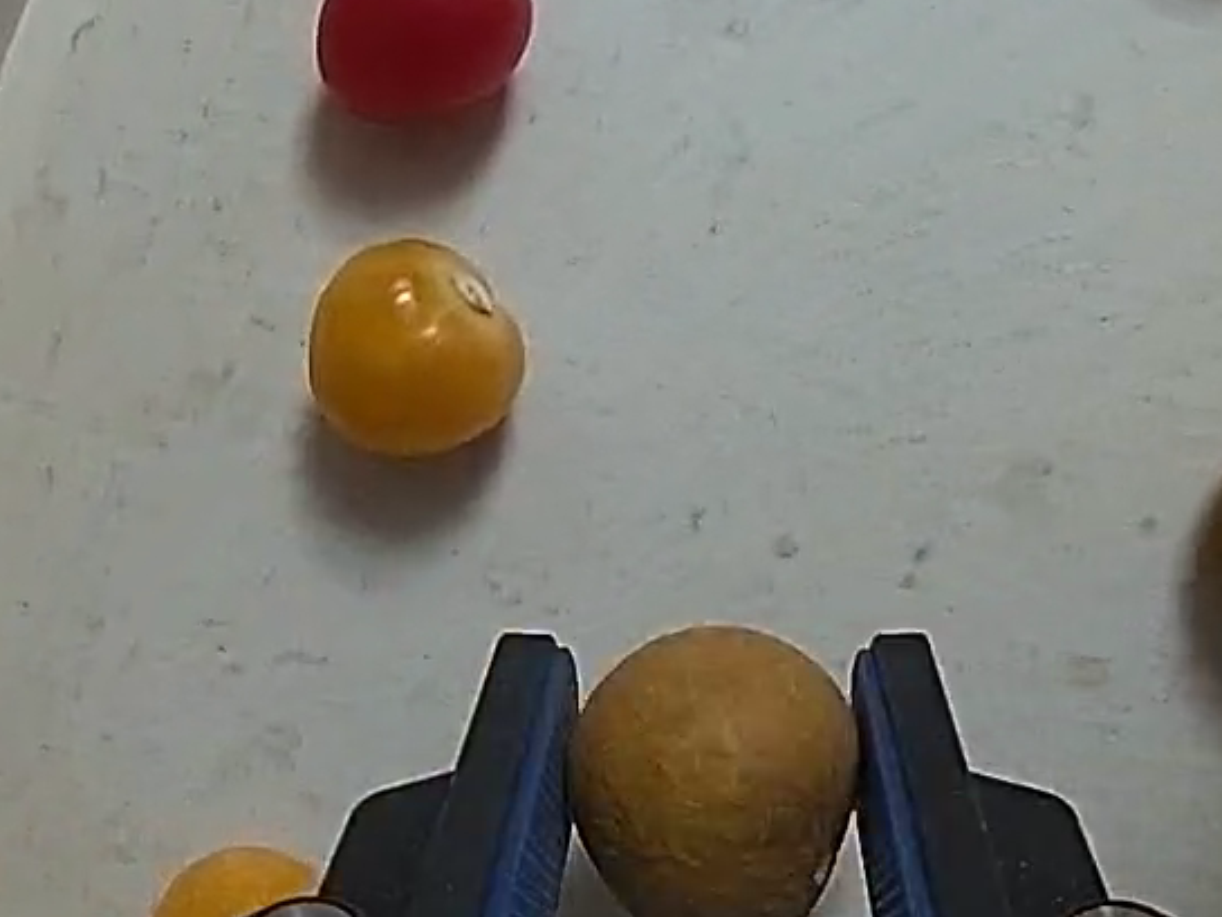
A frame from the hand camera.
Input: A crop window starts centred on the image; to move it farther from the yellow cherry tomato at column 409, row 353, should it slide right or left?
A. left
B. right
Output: B.
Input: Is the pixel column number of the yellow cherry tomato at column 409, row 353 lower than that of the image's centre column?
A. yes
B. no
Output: A.
